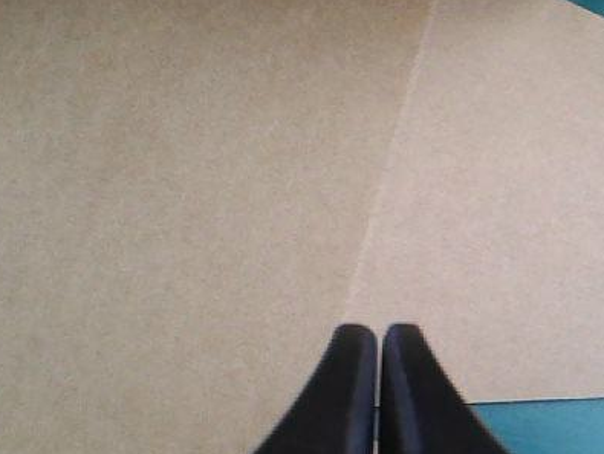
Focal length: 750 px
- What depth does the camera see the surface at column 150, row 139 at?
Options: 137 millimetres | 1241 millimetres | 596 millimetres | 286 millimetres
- 286 millimetres
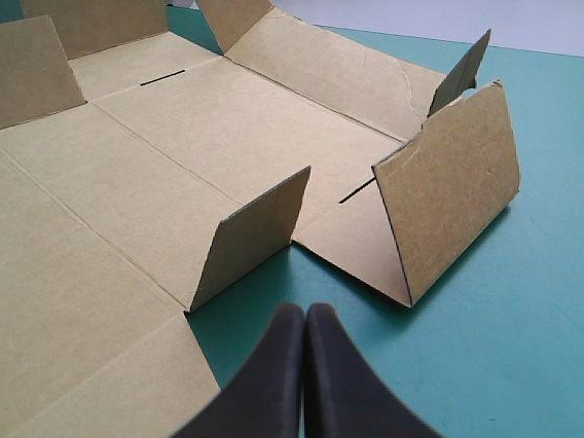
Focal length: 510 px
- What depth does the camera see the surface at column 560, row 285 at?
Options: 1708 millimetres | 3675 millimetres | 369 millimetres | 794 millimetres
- 369 millimetres
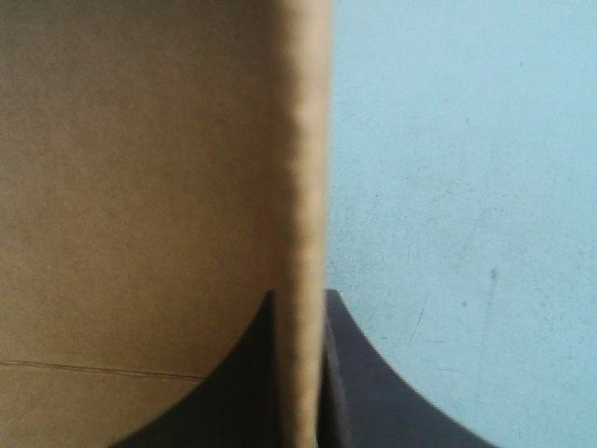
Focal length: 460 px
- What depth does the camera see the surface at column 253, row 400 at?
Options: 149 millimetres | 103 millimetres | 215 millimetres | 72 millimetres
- 72 millimetres
